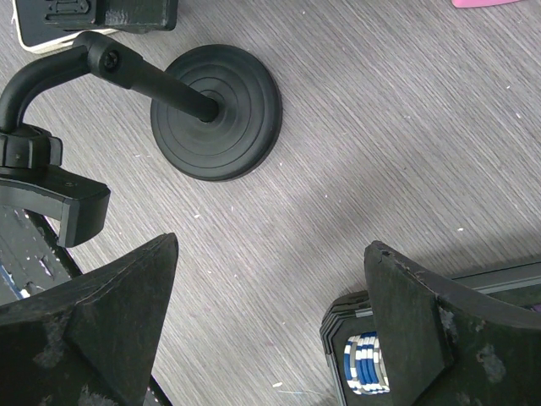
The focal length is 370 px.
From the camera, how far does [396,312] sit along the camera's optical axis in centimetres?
10.8

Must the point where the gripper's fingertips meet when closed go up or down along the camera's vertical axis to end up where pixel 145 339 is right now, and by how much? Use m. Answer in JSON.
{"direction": "down", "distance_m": 0.027}

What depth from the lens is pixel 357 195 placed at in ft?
0.945

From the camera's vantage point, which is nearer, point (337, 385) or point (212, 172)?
point (337, 385)

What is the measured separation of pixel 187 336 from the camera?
32.7 centimetres

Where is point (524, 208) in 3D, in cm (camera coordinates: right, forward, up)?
(18.5, 26.0, -0.4)

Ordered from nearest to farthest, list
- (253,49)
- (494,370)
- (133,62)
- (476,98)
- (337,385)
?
(494,370)
(133,62)
(337,385)
(476,98)
(253,49)

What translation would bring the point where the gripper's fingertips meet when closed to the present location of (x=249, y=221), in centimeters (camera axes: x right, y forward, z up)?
(-1.7, 16.0, 0.2)

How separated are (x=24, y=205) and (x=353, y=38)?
0.250 m

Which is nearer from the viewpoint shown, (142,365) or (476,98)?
(142,365)

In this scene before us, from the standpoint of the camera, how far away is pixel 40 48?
1.112 feet

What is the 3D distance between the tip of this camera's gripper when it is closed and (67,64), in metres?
0.116

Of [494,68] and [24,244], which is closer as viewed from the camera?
[494,68]

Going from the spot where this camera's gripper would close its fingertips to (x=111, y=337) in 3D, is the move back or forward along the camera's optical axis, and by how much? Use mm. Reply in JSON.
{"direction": "back", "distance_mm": 57}

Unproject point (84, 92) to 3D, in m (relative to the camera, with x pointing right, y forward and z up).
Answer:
(-0.173, 0.342, 0.103)

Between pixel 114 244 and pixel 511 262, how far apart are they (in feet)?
1.086

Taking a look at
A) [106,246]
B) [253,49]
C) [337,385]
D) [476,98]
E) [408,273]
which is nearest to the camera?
[408,273]

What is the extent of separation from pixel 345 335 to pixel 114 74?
207 mm

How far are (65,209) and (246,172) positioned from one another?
170 mm

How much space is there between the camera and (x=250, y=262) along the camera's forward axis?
1.018 ft

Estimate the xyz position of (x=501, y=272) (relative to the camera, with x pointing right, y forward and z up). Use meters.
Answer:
(0.155, 0.241, -0.047)

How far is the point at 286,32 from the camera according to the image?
29.6 cm

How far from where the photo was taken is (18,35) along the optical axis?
34.3 centimetres

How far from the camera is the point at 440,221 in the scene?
27.4cm

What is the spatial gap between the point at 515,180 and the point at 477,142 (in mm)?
38

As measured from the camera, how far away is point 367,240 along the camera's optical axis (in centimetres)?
28.7

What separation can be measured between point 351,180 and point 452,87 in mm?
101
